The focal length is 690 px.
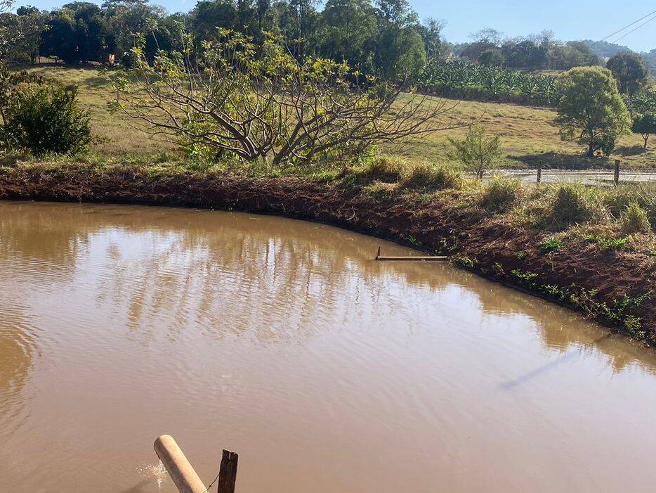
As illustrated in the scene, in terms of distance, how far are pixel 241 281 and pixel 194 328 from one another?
257cm

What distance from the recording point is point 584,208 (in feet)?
41.4

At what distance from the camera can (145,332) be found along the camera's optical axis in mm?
8616

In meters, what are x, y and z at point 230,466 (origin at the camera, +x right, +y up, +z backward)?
(-0.60, -1.36, -4.29)

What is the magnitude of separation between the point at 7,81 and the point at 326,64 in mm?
10663

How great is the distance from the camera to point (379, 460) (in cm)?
575

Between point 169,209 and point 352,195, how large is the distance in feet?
15.4

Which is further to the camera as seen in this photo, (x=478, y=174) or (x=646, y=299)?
(x=478, y=174)

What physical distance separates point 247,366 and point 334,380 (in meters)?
0.98

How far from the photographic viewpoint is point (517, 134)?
39.2 metres

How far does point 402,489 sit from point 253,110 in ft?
52.5

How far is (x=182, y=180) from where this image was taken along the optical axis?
1839cm

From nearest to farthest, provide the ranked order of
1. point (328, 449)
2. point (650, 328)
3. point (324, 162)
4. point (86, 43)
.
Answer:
point (328, 449)
point (650, 328)
point (324, 162)
point (86, 43)

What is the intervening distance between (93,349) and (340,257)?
21.2 ft

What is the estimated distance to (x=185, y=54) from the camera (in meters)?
20.6

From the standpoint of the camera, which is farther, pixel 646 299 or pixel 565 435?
pixel 646 299

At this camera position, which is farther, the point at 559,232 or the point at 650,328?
the point at 559,232

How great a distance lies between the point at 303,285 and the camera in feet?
37.5

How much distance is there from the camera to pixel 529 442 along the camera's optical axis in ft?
20.4

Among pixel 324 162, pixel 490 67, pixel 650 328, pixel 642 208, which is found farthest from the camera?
pixel 490 67

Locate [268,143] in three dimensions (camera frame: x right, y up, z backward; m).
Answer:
(-1.70, 2.95, -20.05)

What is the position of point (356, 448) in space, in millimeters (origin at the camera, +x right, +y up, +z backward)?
(245, -1722, -5926)

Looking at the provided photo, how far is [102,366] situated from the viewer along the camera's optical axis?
24.5ft
